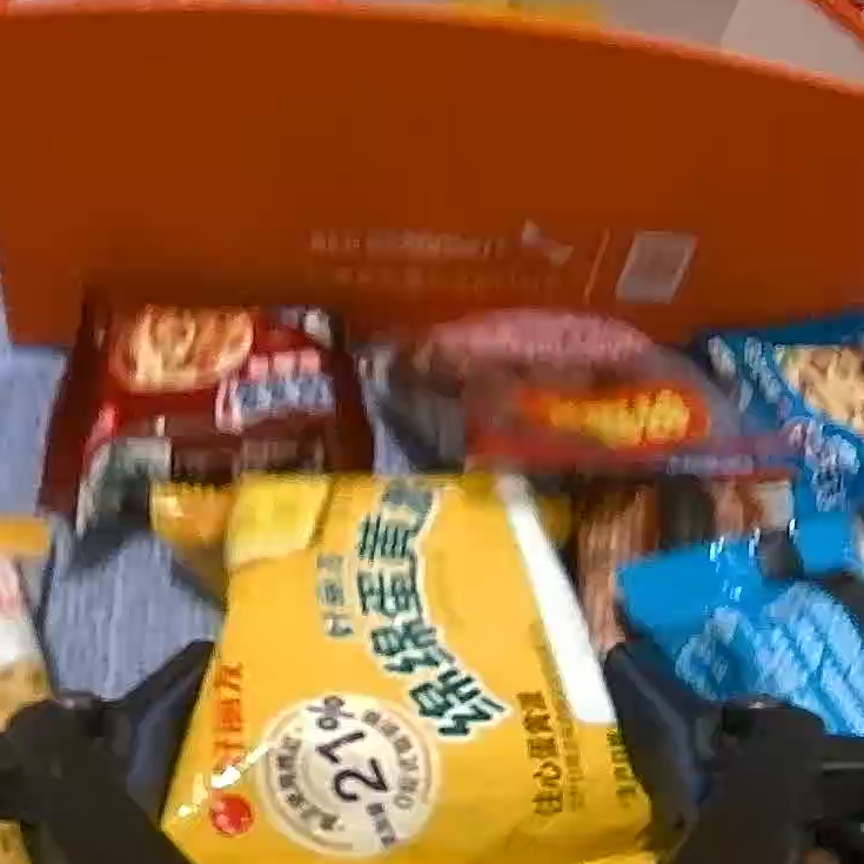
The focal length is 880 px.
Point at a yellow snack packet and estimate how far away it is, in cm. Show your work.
Position in the image: (410, 677)
Edges: (201, 693), (603, 684)
Size in pixels = √((603 − 201)² + (693 − 684)²) = 402 px
True size ≈ 6.1 cm
Depth = focal length × true size ÷ size in pixels = 880 × 6.1 ÷ 402 = 13.4 cm
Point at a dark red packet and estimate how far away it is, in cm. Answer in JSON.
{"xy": [211, 395], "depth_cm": 19.5}
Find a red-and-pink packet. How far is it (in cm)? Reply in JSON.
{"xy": [563, 395], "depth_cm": 18.8}
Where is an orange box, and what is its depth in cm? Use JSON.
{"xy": [457, 183], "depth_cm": 21.4}
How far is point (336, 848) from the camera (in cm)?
11.0
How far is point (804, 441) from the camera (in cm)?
22.8
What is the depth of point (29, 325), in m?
0.23
